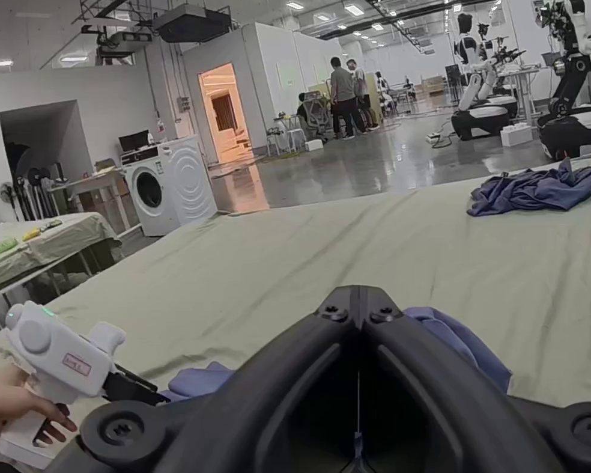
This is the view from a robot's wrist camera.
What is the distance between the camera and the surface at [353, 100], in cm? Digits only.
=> 644.7
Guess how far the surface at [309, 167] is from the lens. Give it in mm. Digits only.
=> 4823
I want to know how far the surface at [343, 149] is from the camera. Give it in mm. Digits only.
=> 5491
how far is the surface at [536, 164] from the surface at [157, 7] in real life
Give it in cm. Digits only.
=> 856.5
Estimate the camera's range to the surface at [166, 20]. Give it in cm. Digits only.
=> 579.4
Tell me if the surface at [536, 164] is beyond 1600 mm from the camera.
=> Yes
